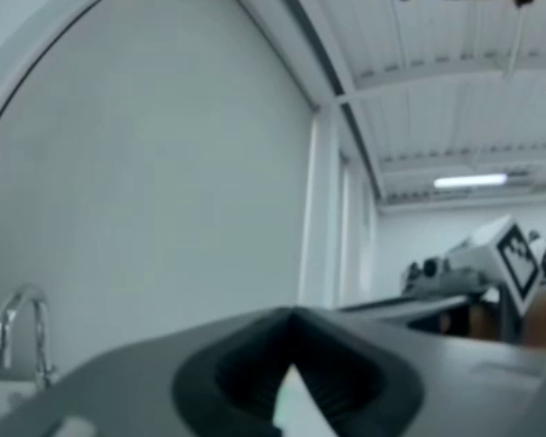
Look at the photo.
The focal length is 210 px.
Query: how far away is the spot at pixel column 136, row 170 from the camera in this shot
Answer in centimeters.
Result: About 53.5 centimetres
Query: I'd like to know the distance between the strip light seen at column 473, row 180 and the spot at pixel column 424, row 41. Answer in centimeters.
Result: About 247.5 centimetres
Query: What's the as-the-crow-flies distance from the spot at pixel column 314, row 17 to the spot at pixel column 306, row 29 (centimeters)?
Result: About 20.9 centimetres
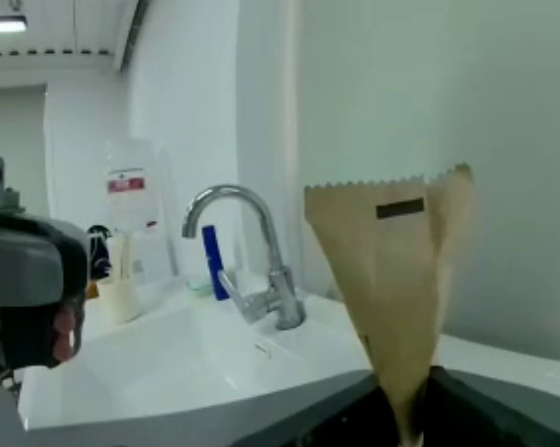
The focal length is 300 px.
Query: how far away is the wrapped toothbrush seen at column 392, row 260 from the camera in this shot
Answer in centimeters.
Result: About 8.4 centimetres
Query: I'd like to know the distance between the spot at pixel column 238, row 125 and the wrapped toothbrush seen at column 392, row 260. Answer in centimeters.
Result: About 72.8 centimetres
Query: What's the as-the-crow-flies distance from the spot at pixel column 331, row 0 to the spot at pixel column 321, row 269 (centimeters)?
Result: About 67.9 centimetres
